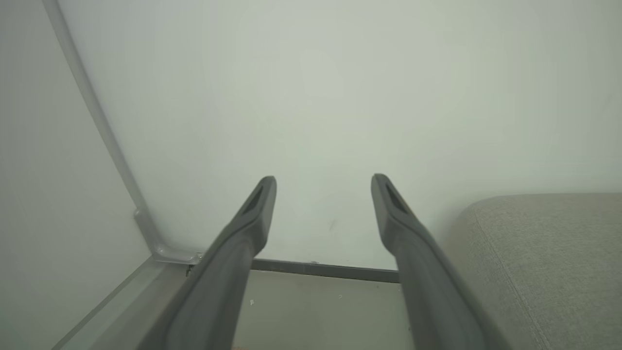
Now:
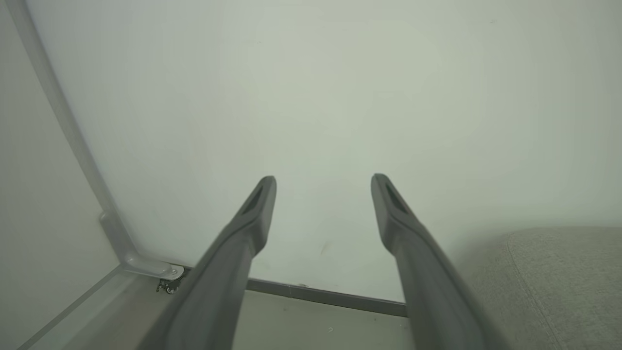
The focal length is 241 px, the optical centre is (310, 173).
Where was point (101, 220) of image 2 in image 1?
[135, 217]
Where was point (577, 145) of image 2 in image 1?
[527, 129]
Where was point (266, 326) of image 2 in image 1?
[285, 298]
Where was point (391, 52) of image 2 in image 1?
[378, 65]
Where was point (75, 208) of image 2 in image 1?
[113, 205]
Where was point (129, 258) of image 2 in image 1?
[159, 250]
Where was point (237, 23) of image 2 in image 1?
[256, 46]
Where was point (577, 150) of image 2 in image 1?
[527, 133]
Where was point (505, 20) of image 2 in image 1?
[462, 37]
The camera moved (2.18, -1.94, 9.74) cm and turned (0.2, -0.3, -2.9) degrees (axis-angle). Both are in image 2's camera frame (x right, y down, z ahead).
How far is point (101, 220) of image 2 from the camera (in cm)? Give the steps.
Match in image 1: (135, 217)
Lens distortion: too large to triangulate
Estimated depth ≈ 61.6 cm
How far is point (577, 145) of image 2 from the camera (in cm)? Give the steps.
Match in image 1: (527, 129)
Lens distortion: too large to triangulate
Estimated depth ≈ 31.0 cm
